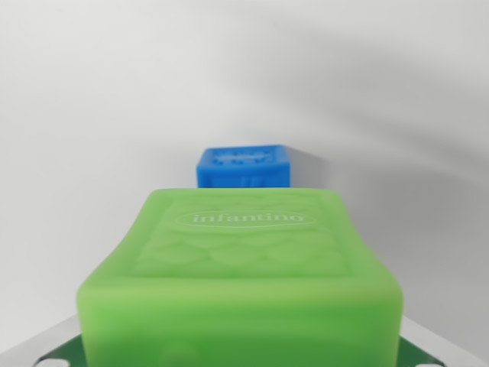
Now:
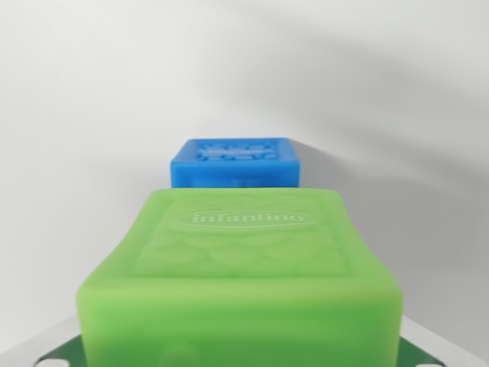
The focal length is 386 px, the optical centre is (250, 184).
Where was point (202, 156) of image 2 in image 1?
[218, 161]
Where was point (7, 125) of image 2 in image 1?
[65, 140]
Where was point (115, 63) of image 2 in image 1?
[149, 91]
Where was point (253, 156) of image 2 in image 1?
[255, 160]
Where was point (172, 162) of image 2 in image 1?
[197, 166]
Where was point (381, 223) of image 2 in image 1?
[359, 210]
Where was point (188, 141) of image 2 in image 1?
[206, 149]
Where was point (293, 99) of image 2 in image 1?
[285, 114]
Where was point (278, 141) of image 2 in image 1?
[275, 148]
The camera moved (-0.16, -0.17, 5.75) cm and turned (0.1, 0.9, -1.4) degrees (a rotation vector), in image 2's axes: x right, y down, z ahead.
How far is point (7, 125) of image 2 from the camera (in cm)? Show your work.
Match in image 1: (65, 140)
Lens distortion: small
With the camera's turn undone = (65, 140) rotated by (-0.1, -0.9, 1.4) degrees = (59, 136)
Parallax in x = 59 - 7 = 52 px
Pixels from centre = 59 - 250 = -191 px
Depth = (focal length × move right - pixels from centre × move ahead) / parallax = (386 × (-0.16) - (-191) × 5.75) / 52 = (-61.76 - (-1098.25)) / 52 = 1036.49 / 52 = 19.9 cm
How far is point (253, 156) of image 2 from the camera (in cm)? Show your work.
Match in image 1: (255, 160)
Lens distortion: small
With the camera's turn undone = (255, 160) rotated by (-0.1, -0.9, 1.4) degrees = (250, 161)
Parallax in y = 161 - 156 = 5 px, too small to triangulate
Estimated depth ≈ 16.9 cm
